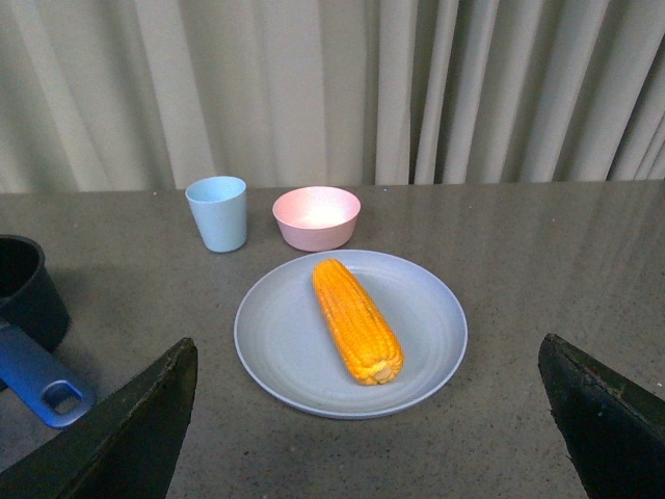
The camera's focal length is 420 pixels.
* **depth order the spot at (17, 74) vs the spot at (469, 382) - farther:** The spot at (17, 74)
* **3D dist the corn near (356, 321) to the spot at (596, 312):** 276 mm
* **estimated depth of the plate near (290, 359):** 388 mm
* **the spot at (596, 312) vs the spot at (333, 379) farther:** The spot at (596, 312)
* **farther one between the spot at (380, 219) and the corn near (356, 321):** The spot at (380, 219)
